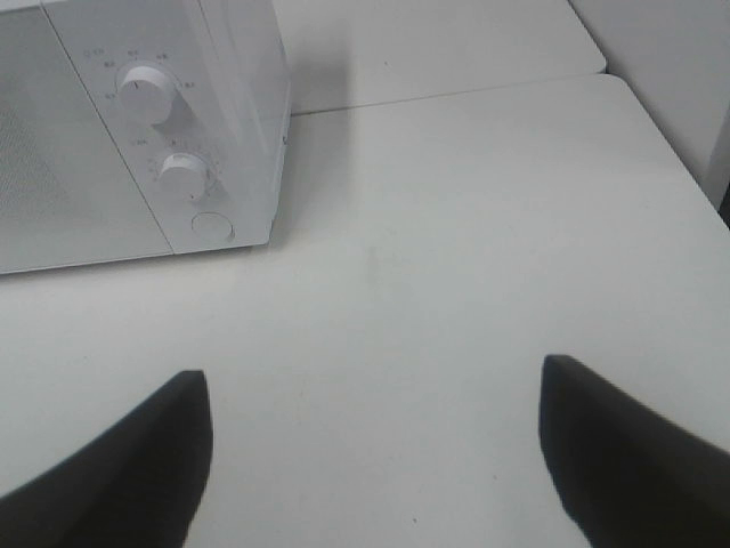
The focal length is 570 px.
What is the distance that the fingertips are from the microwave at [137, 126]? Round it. Roughly 40 cm
